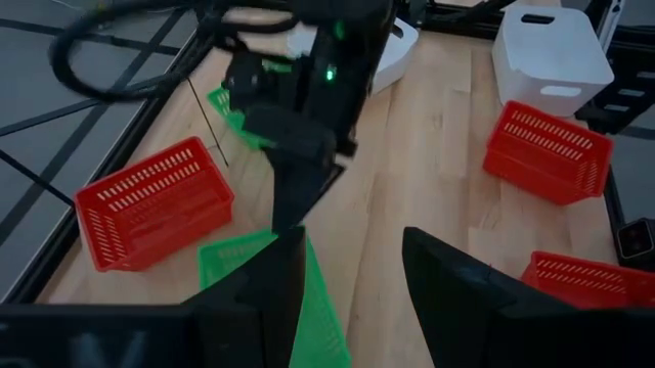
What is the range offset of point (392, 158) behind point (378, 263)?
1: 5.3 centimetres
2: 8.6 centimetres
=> 2: 8.6 centimetres
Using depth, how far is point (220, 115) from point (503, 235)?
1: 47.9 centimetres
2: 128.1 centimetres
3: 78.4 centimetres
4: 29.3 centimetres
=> 1: 47.9 centimetres
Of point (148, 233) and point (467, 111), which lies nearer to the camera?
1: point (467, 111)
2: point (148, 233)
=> 2: point (148, 233)
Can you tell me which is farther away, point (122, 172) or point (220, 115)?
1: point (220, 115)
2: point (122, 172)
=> 1: point (220, 115)
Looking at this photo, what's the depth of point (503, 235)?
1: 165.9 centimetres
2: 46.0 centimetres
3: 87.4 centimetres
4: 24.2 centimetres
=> 2: 46.0 centimetres
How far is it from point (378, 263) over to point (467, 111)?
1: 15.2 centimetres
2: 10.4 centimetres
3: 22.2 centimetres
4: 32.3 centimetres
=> 4: 32.3 centimetres
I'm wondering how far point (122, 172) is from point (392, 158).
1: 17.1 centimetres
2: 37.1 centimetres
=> 2: 37.1 centimetres
